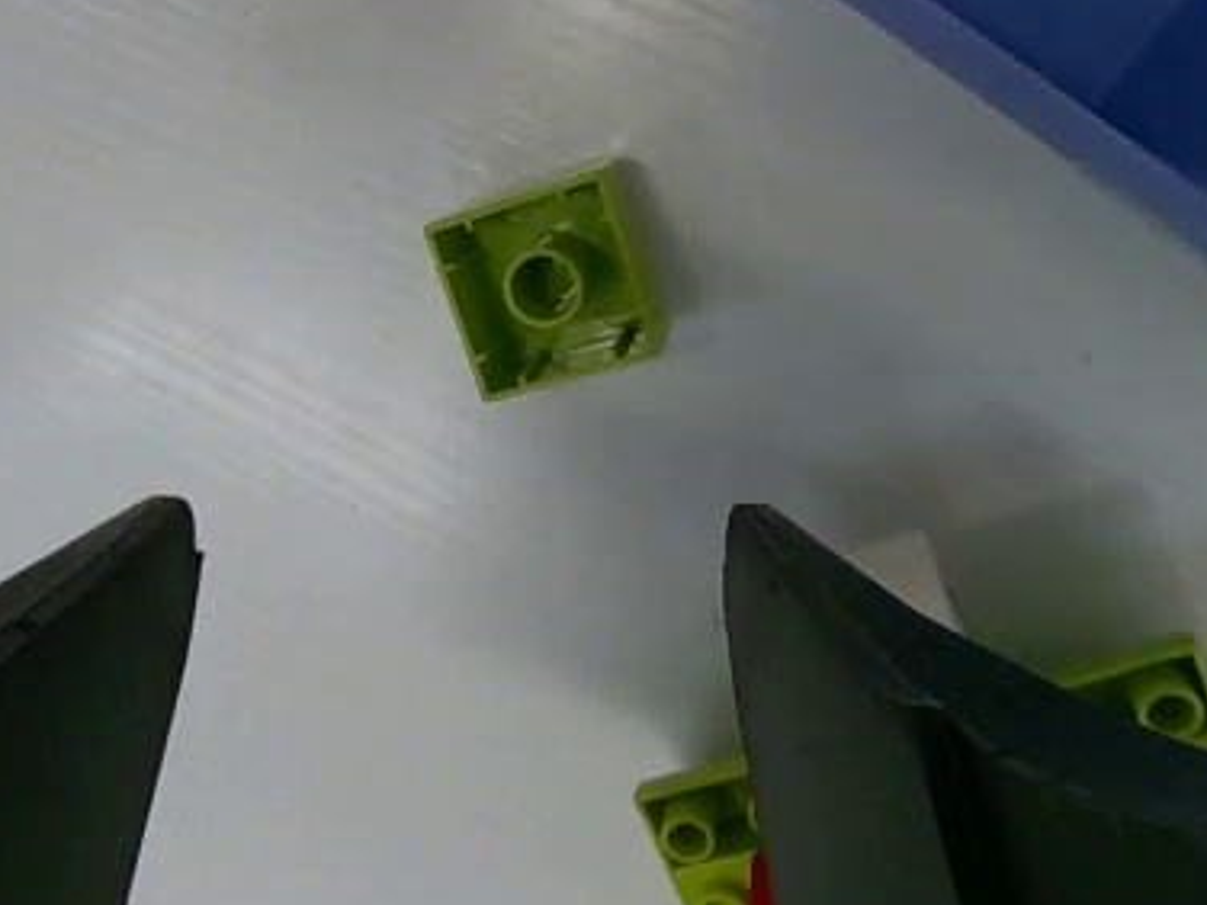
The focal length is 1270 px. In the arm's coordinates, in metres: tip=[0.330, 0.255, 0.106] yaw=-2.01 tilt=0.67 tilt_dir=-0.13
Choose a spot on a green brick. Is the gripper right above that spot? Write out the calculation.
Green brick: at (544, 271)
Spot straight below the gripper: (563, 392)
Offset right in the picture ≈ -0.005 m
Offset up in the picture ≈ 0.020 m
Picture right, in the arm's axes = (cos(yaw), sin(yaw)) = (cos(-2.01), sin(-2.01)) = (-0.425, -0.905)
Picture up, in the arm's axes = (-sin(yaw), cos(yaw)) = (0.905, -0.425)
Move = offset right × picture right + offset up × picture up = -0.005 × (-0.425, -0.905) + 0.020 × (0.905, -0.425) = (0.020, -0.004) m
Target = tip + move = (0.330, 0.255) + (0.020, -0.004) = (0.350, 0.251) m
Length of the move = √(0.020² + (-0.004)²) = 0.02040 m
Lined up (within 0.02 m)? 0.02040 ≥ 0.02, so no
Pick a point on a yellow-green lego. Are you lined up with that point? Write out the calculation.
Yellow-green lego: at (701, 816)
Spot straight below the gripper: (563, 392)
Offset right in the picture ≈ 0.026 m
Offset up in the picture ≈ -0.072 m
Picture right, in the arm's axes = (cos(yaw), sin(yaw)) = (cos(-2.01), sin(-2.01)) = (-0.425, -0.905)
Picture up, in the arm's axes = (-sin(yaw), cos(yaw)) = (0.905, -0.425)
Move = offset right × picture right + offset up × picture up = 0.026 × (-0.425, -0.905) + (-0.072) × (0.905, -0.425) = (-0.076, 0.007) m
Target = tip + move = (0.330, 0.255) + (-0.076, 0.007) = (0.254, 0.262) m
Length of the move = √((-0.076)² + 0.007²) = 0.076 m
Lined up (within 0.02 m)? 0.076 ≥ 0.02, so no
